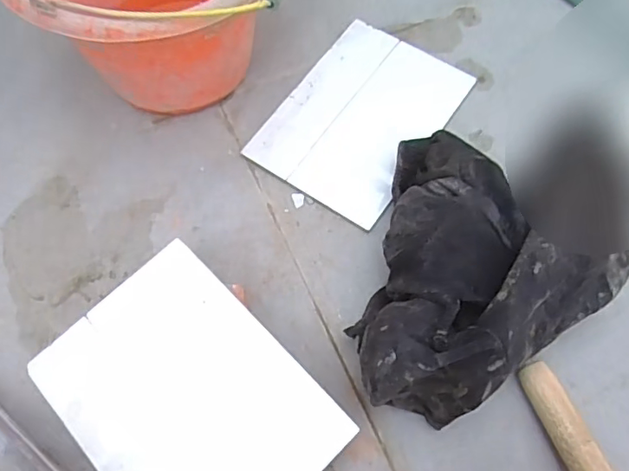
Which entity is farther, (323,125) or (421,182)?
(323,125)

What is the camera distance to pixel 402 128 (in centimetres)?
63.6

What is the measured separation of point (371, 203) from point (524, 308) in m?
0.21

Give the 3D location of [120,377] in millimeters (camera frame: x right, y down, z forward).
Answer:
(-175, 128, 485)

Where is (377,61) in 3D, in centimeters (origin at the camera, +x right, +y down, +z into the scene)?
(7.8, -21.8, 66.9)

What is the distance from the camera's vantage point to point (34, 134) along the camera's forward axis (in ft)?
2.10

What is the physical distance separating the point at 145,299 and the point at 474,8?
55.7 cm

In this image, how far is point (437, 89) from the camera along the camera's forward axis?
65.0 cm

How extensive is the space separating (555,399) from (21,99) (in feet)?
2.23

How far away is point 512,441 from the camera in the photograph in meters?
0.50

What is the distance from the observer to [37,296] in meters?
0.57

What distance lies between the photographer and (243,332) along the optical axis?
48.7 cm

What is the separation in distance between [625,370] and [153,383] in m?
0.45

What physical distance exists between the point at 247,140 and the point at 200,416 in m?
0.32

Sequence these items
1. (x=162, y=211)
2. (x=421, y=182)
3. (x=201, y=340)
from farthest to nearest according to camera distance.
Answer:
1. (x=162, y=211)
2. (x=421, y=182)
3. (x=201, y=340)

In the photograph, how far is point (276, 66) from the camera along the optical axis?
0.68m

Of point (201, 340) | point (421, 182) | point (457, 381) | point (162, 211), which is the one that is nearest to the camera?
point (457, 381)

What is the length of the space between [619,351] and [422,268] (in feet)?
0.77

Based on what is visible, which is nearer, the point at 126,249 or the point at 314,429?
the point at 314,429

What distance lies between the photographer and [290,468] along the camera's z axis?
0.44 metres

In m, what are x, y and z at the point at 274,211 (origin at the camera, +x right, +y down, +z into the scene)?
(-0.045, -0.027, 0.602)

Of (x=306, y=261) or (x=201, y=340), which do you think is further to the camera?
(x=306, y=261)

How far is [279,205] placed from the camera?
23.82 inches
